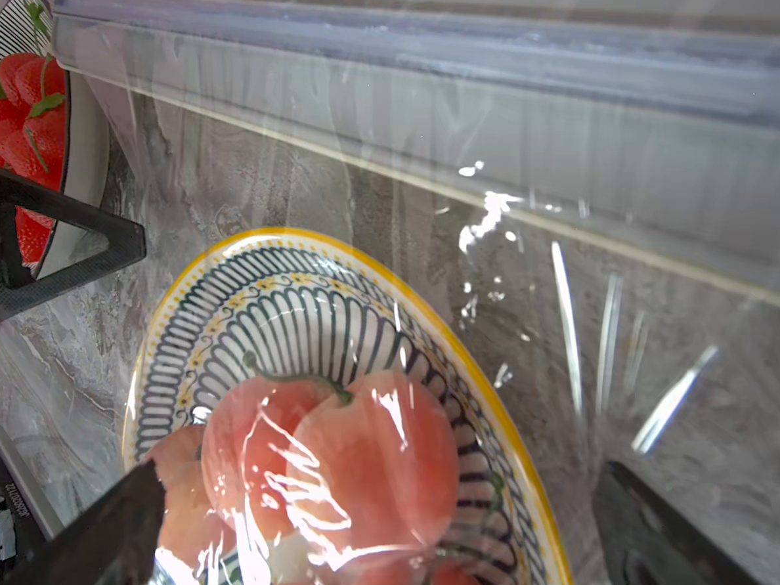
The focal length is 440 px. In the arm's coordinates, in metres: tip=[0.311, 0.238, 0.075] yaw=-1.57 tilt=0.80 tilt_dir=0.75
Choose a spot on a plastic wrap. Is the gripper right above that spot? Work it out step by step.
Plastic wrap: pixel (562, 252)
Spot straight below the gripper: (486, 414)
Offset right in the picture ≈ 0.026 m
Offset up in the picture ≈ 0.050 m
Picture right, in the arm's axes = (cos(yaw), sin(yaw)) = (cos(-1.57), sin(-1.57)) = (0.001, -1.000)
Picture up, in the arm's axes = (-sin(yaw), cos(yaw)) = (1.000, 0.001)
Move = offset right × picture right + offset up × picture up = 0.026 × (0.001, -1.000) + 0.050 × (1.000, 0.001) = (0.050, -0.026) m
Target = tip + move = (0.311, 0.238) + (0.050, -0.026) = (0.361, 0.212) m
Length of the move = √(0.050² + (-0.026)²) = 0.056 m
Lined up (within 0.02 m)? 0.056 ≥ 0.02, so no
